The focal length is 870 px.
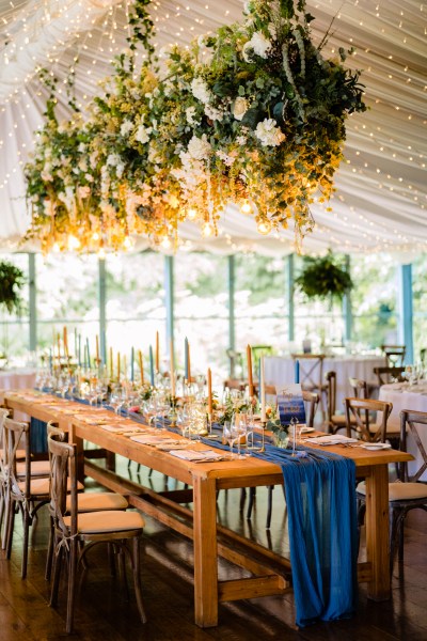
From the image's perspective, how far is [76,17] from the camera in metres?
6.10

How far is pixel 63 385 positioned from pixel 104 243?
4.51 feet

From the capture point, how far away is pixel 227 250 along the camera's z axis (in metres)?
13.7

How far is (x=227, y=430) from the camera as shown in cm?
473

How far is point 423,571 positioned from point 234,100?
120 inches

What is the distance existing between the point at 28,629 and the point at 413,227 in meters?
8.58

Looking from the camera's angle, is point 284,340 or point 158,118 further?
point 284,340

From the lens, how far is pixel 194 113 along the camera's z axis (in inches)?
214

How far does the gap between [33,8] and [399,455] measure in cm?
409

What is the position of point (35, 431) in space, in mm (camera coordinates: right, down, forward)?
(-1822, 1133, 8906)

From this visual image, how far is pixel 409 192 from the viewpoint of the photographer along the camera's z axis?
955 centimetres

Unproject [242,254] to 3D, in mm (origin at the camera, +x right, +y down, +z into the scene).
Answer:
(493, -1102, 14578)

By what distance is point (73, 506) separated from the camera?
454 centimetres

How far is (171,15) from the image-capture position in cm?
672

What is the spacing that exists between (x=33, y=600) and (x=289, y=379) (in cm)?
749

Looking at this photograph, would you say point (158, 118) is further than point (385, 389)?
No

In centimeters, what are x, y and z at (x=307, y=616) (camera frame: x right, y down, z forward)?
(47, 149, 437)

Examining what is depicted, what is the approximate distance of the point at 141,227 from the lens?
7.27m

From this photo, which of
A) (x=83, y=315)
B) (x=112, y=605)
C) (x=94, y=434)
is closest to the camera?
(x=112, y=605)

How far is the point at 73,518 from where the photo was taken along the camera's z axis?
179 inches

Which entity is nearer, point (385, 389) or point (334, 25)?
point (334, 25)

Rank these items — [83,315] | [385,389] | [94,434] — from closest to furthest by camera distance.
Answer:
[94,434] → [385,389] → [83,315]

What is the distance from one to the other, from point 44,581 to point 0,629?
807mm
